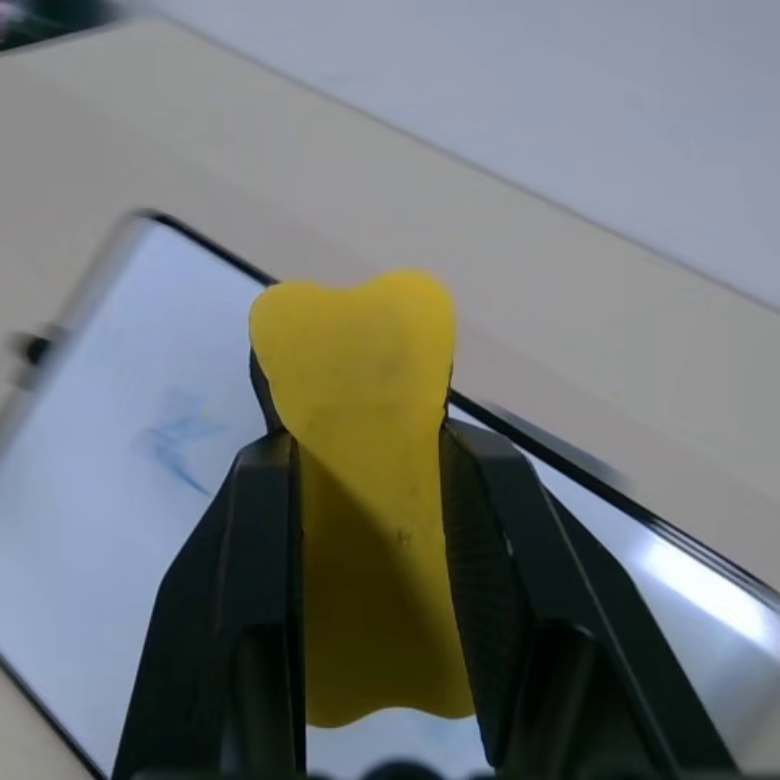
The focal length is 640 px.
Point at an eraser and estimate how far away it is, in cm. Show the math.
Pixel: (364, 473)
Endpoints: (349, 288), (382, 706)
Size in the image = √((382 − 349)² + (706 − 288)²) = 419 px
Actual size ≈ 6.4 cm
Depth = focal length × actual size ÷ size in the image = 640 × 6.4 ÷ 419 = 9.8 cm
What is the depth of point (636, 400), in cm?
36.9
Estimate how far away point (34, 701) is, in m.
0.269
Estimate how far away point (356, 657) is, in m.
0.094
